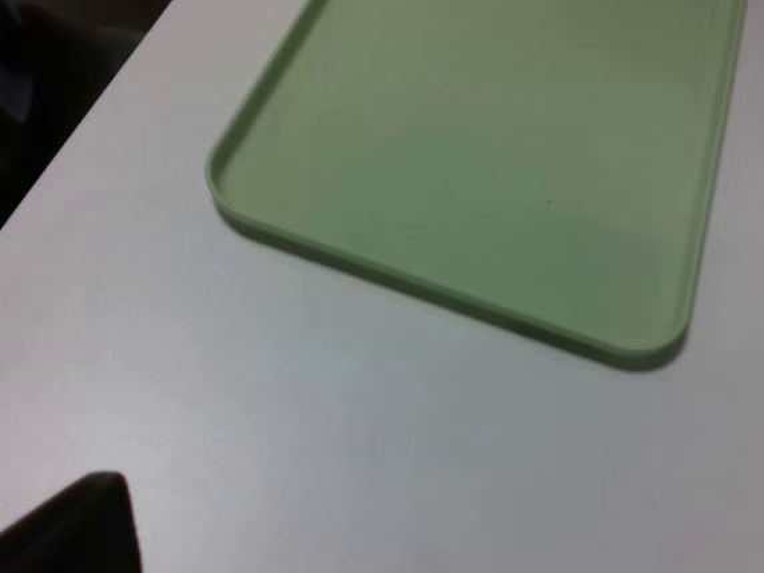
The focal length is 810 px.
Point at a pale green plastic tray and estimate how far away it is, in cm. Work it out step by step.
Position in the image: (502, 158)
Edge pixels: (244, 103), (713, 186)
Size in the image = √((713 - 244)² + (186 - 103)²) = 476 px
Real size ≈ 26.5 cm
Distance from the camera = focal length · real size / size in the image = 810 · 26.5 / 476 = 45.1 cm
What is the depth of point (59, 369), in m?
0.368
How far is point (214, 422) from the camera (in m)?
0.363
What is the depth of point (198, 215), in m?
0.418
